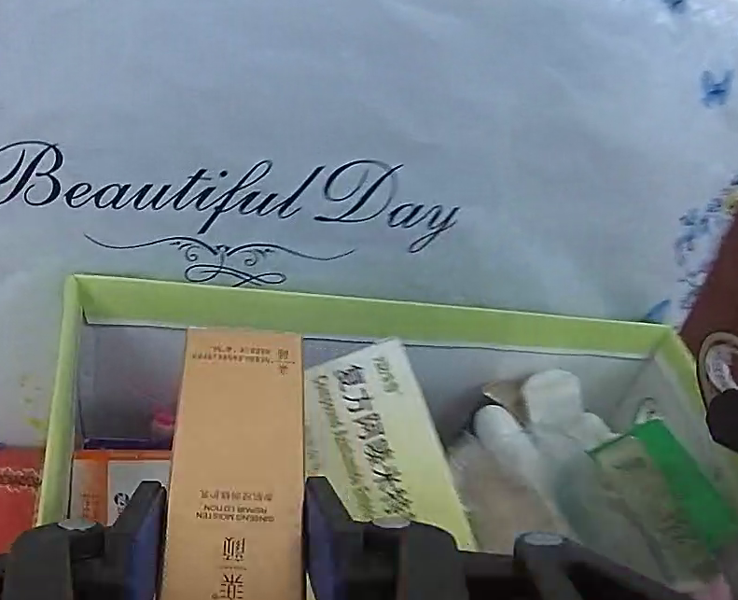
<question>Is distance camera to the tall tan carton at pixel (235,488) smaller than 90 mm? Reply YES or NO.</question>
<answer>NO</answer>
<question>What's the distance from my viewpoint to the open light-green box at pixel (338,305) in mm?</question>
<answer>The open light-green box at pixel (338,305) sits 269 mm from the camera.</answer>
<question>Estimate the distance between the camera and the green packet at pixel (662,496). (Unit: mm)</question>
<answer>The green packet at pixel (662,496) appears at a camera distance of 222 mm.</answer>
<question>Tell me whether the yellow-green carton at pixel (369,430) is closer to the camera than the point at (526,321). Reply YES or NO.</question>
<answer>YES</answer>
